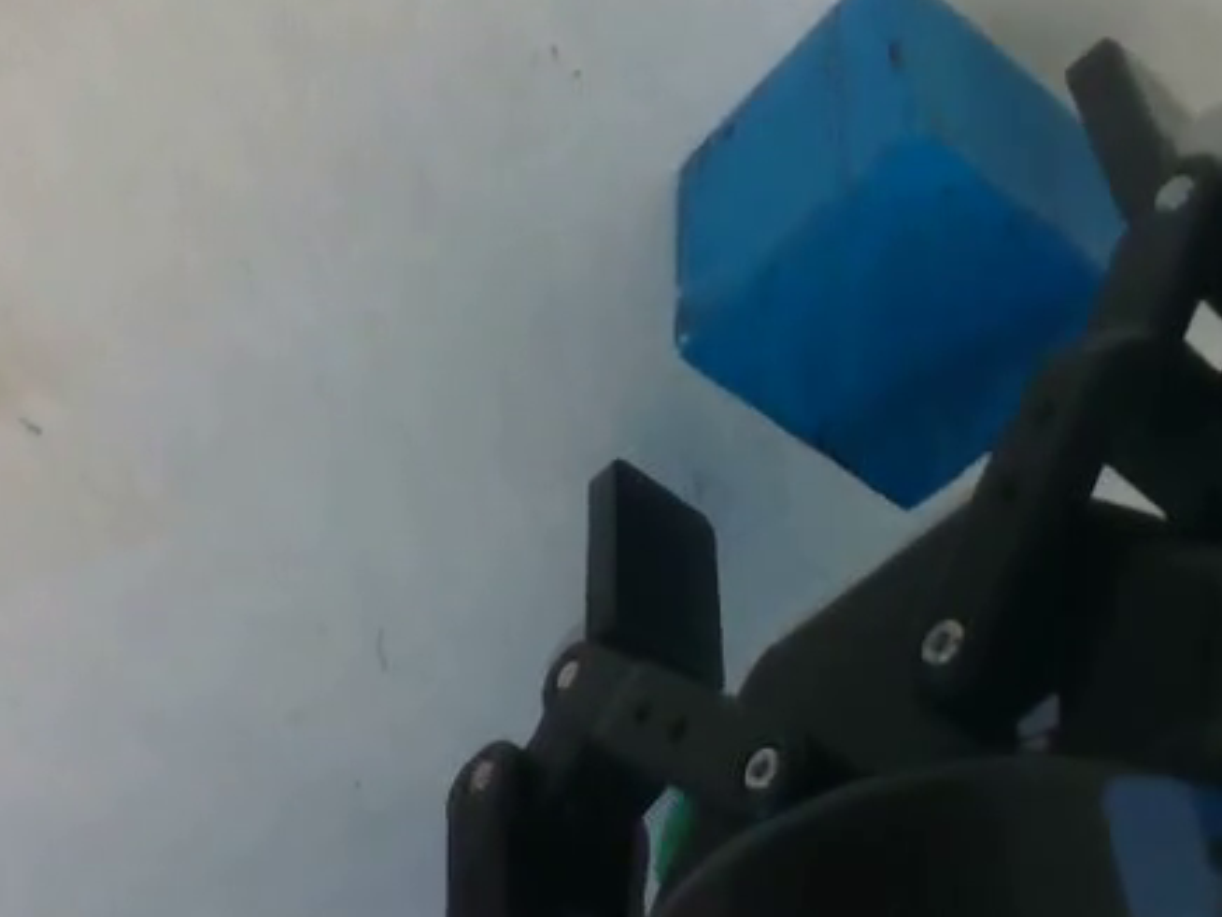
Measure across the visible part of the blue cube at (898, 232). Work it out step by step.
Physical span ≈ 6.7 cm
Edge pixels: (750, 404), (1033, 79)
Apparent span = sqrt((1033 - 750)^2 + (404 - 79)^2) = 431 px
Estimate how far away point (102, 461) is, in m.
0.323
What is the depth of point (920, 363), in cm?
24.1
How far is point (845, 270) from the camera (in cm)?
23.0
